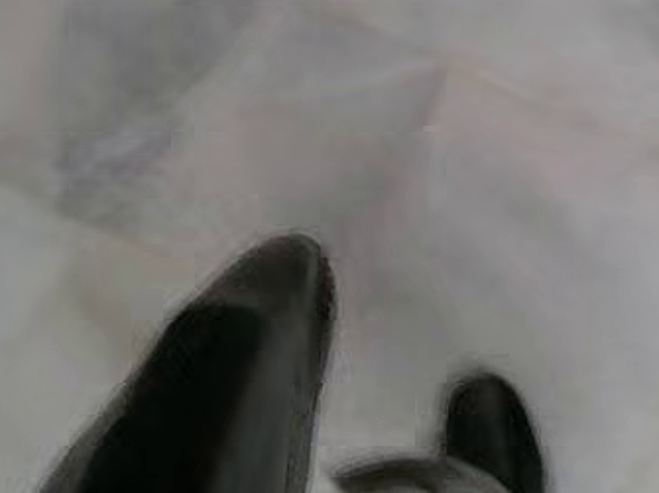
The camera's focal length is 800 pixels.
The distance between the lens and point 240,164 is six hundred ninety-nine millimetres.
Point 146,171 has a depth from the camera of seven hundred forty-five millimetres.
Seen from the camera, point 516,360 lies at a depth of six hundred twenty-four millimetres.
The camera sees point 20,67 at a depth of eight hundred forty-one millimetres.
From where the picture was taken, point 583,236 is about six hundred eleven millimetres away.
Point 488,89 sits six hundred thirty-three millimetres from the camera.
The depth of point 95,142 is seven hundred eighty-two millimetres.
The Euclidean distance from point 146,171 to point 488,89 measures three hundred sixteen millimetres.
